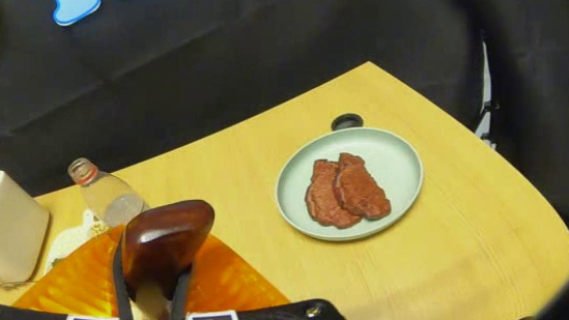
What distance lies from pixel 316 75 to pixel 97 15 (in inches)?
21.17

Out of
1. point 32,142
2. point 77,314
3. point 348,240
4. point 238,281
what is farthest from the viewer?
point 32,142

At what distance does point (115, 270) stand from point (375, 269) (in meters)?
0.35

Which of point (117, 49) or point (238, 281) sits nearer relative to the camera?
point (238, 281)

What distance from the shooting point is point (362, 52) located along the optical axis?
0.80m

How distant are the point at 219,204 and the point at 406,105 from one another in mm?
371

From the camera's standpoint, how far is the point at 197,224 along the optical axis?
0.10 meters

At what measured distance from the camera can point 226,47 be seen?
698 millimetres

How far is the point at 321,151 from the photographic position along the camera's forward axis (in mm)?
534

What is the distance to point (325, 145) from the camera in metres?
0.53

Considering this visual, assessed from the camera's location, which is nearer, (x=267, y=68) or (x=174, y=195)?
(x=174, y=195)

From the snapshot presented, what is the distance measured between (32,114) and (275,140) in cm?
57.4

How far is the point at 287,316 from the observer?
0.09m

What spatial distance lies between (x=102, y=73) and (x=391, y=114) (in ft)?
2.00

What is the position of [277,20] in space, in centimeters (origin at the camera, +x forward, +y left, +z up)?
(69.2, 0.0, 34.4)

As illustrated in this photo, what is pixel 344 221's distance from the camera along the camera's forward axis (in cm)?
43.7

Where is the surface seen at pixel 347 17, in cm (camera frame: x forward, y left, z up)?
(73.2, -17.5, 36.1)

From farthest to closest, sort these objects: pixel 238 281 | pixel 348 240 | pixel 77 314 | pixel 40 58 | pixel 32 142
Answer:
pixel 32 142
pixel 40 58
pixel 348 240
pixel 238 281
pixel 77 314

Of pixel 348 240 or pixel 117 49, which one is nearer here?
pixel 348 240

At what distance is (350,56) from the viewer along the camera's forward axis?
31.30 inches

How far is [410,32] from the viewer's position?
2.626ft

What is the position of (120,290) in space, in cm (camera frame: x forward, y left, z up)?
(9.1, 4.5, -5.0)

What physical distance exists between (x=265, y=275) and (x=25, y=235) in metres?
0.45
